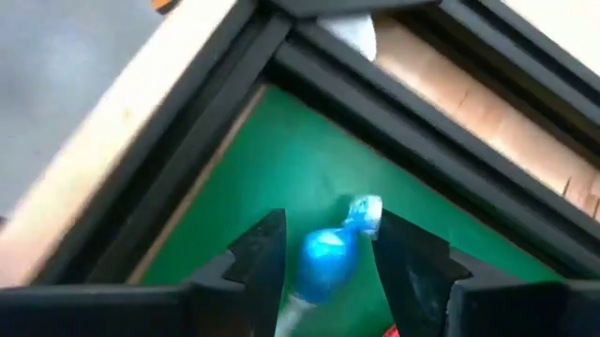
[INFO] the blue lollipop at <326, 253> offset from gripper (L/R) (metres): left 0.003
[INFO] forward distance from the jaw tips along the tool axis to the black frame rails at <374, 89> (metres): 0.017
[INFO] Vertical direction from the tool axis to the black frame rails at <374, 89> in wrist view: up
[INFO] vertical error from the gripper axis to the blue lollipop at <326, 253>, wrist view (metres): down 0.005
[INFO] the black frame rails at <374, 89> horizontal offset from tool tip (metres): right 0.015
